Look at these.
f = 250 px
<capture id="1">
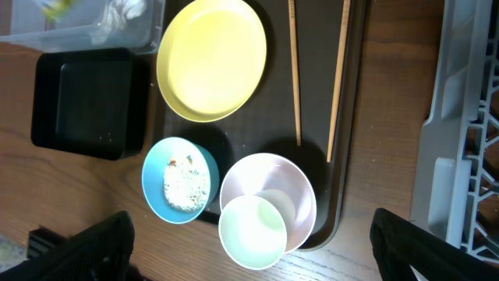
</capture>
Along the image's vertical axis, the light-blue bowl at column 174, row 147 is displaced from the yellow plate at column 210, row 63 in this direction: down.
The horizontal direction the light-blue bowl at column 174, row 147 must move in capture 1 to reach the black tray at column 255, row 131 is right.
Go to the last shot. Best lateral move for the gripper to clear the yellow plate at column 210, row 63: right.
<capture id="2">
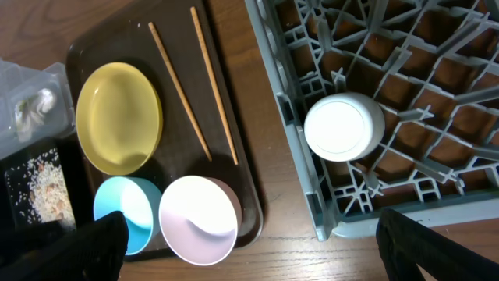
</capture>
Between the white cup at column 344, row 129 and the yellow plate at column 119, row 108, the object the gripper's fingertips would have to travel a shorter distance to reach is the white cup.
